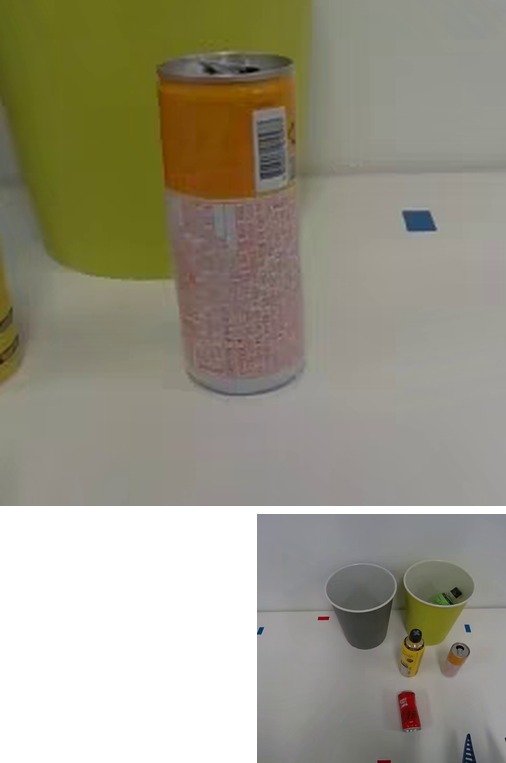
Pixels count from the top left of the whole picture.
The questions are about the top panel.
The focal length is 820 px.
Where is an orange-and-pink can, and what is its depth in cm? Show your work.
Pixel: (236, 225)
Opposite edges: (167, 225), (296, 221)
Span in the image = √((296 - 167)² + (225 - 221)²) = 129 px
True span ≈ 5.0 cm
Depth = focal length × true span / span in the image = 820 × 5.0 / 129 = 31.8 cm
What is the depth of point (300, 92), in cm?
47.3
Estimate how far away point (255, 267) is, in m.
0.318
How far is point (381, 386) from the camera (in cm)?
35.5
